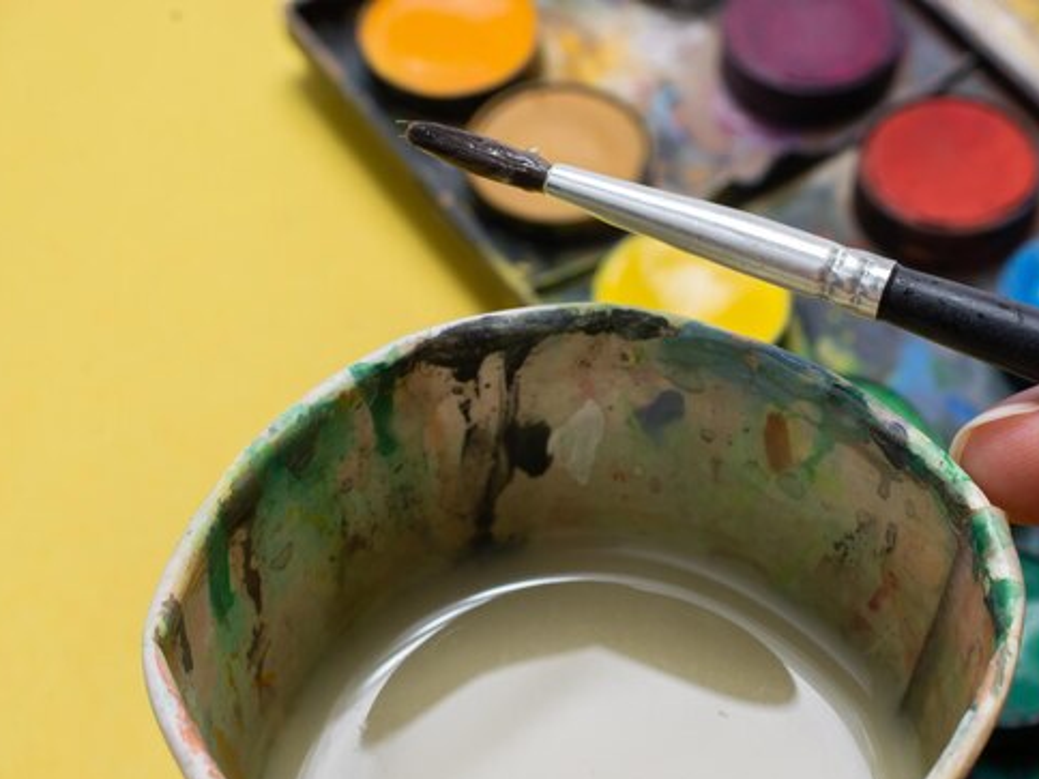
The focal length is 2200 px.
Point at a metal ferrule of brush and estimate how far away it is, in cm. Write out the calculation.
Location: (733, 239)
Opposite edges: (548, 179), (883, 286)
Size in pixels = √((883 − 548)² + (286 − 179)²) = 352 px
Real size ≈ 3.0 cm
Distance from the camera = focal length × real size ÷ size in pixels = 2200 × 3.0 ÷ 352 = 18.8 cm
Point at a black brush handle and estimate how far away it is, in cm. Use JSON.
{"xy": [1025, 335], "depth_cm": 18.6}
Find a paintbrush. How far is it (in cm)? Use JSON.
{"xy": [823, 271], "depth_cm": 18.7}
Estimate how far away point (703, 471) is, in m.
0.201
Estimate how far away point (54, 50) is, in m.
0.333
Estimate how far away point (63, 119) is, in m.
0.325
